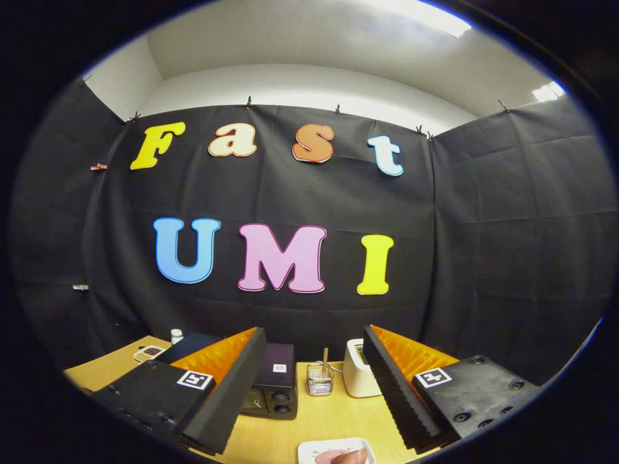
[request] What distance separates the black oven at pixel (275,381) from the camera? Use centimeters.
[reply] about 32.7 centimeters
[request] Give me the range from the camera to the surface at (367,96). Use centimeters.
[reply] about 99.2 centimeters
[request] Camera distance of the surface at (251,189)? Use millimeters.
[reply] about 847 millimeters
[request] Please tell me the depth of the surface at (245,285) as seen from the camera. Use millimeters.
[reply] about 803 millimeters
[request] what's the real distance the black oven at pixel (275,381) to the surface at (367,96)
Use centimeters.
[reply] about 152.1 centimeters
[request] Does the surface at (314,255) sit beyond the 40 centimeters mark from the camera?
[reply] yep
